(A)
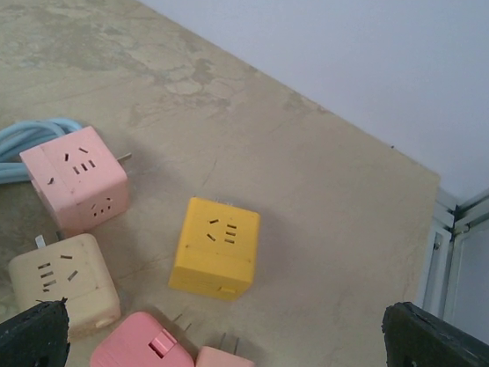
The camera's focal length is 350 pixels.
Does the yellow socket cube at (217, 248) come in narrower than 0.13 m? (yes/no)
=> yes
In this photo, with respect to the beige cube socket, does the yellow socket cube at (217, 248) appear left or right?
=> right
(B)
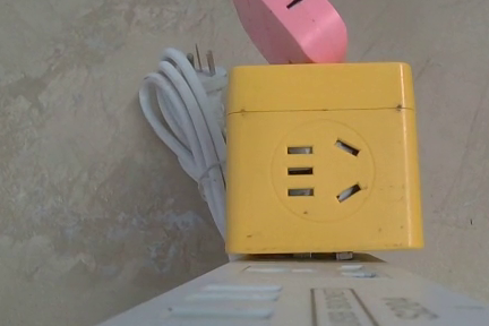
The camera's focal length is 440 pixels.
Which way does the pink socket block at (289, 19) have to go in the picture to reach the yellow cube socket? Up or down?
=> down
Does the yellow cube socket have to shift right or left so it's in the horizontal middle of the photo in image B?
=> left
